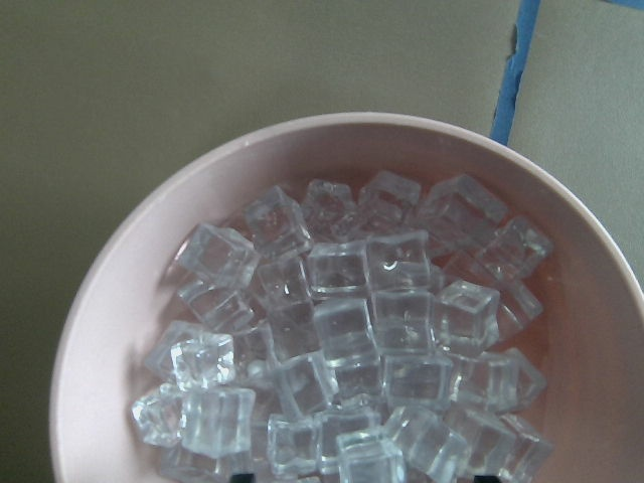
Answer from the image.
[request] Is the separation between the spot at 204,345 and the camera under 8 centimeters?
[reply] no
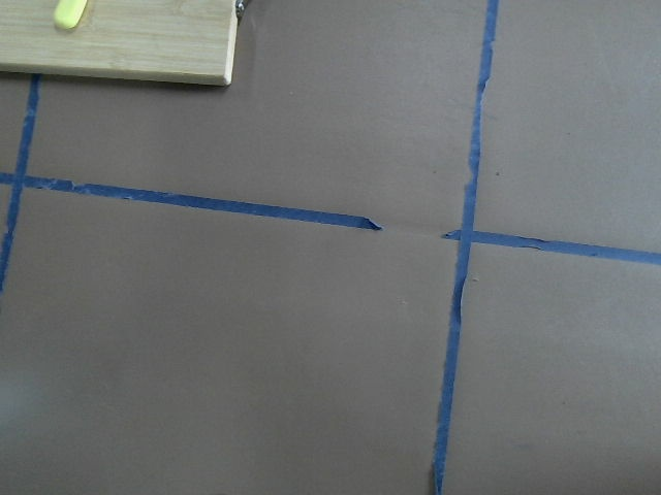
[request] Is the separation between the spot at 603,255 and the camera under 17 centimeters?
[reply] no
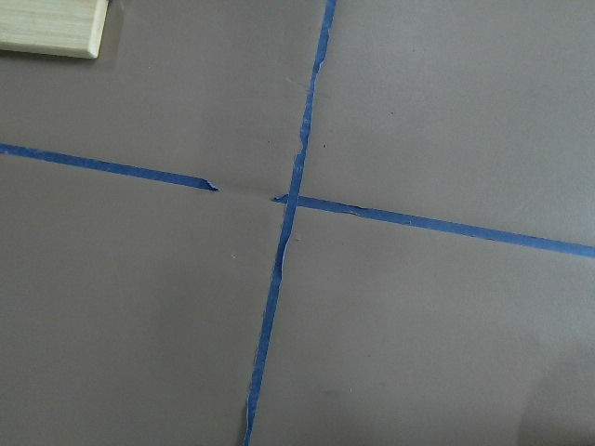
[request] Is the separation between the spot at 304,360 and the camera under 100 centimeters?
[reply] yes
